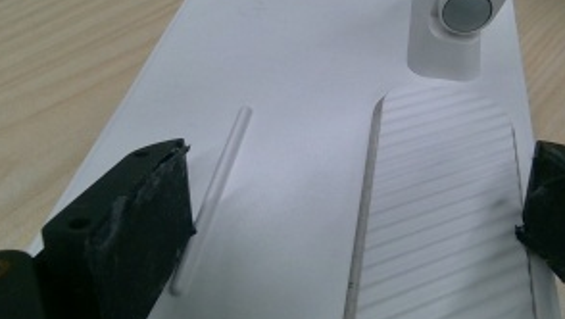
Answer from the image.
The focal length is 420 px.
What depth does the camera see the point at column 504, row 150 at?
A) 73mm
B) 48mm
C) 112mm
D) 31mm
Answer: C
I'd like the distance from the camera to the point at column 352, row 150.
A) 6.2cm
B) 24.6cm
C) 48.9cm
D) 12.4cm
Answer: D
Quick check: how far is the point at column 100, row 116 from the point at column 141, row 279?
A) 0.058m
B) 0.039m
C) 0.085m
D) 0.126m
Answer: C
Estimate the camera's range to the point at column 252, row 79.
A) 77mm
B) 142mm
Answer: B
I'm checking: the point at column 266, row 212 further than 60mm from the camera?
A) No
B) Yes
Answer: B
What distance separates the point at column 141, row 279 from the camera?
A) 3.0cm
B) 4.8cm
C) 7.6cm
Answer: C
